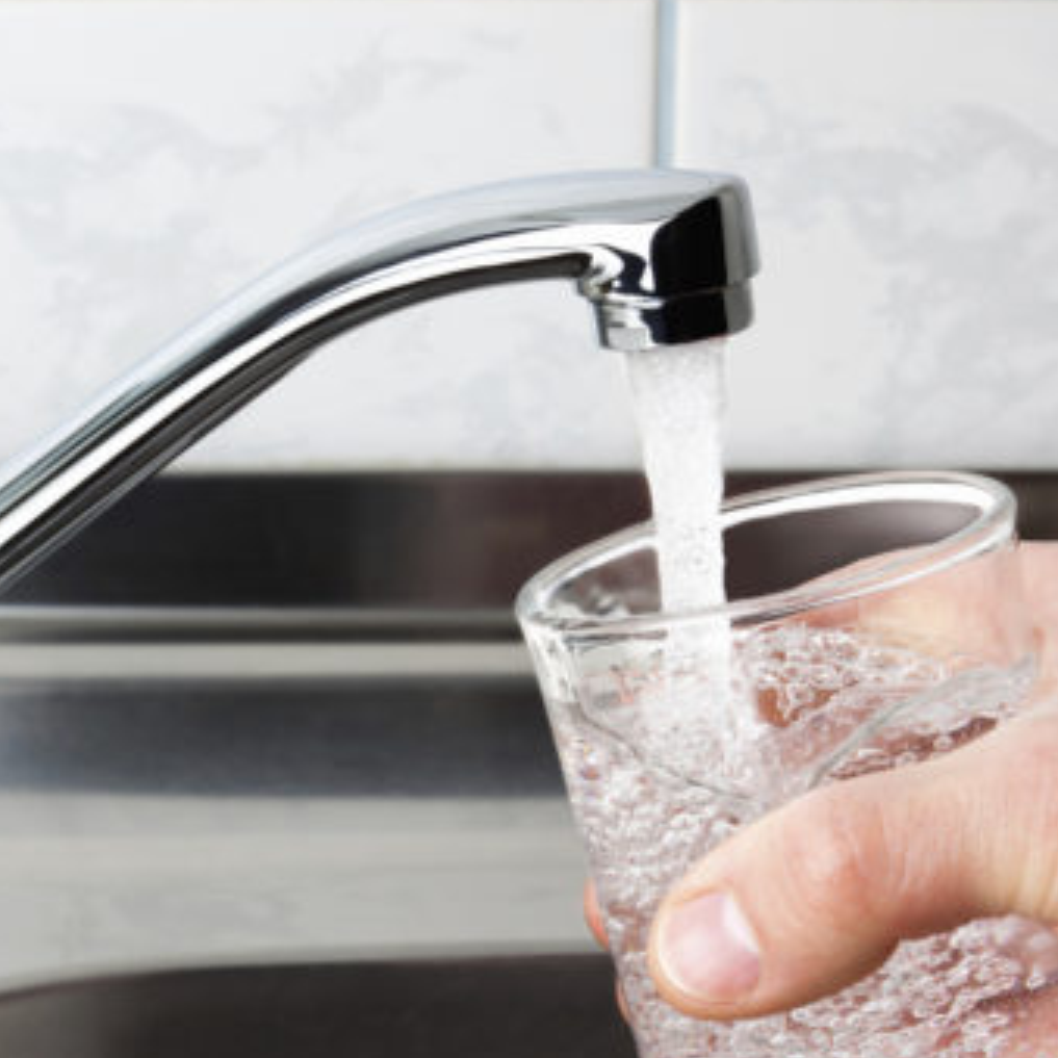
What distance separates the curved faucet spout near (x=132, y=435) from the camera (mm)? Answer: About 500 mm from the camera.
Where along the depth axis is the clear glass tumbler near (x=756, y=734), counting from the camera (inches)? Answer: 18.6 in, roughly.
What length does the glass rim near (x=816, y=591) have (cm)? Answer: I'd put the glass rim near (x=816, y=591) at 7.0 cm.
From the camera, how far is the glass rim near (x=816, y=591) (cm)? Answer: 45.6 cm, roughly.
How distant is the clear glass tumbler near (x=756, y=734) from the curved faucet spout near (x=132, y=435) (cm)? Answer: 10.0 cm or so.
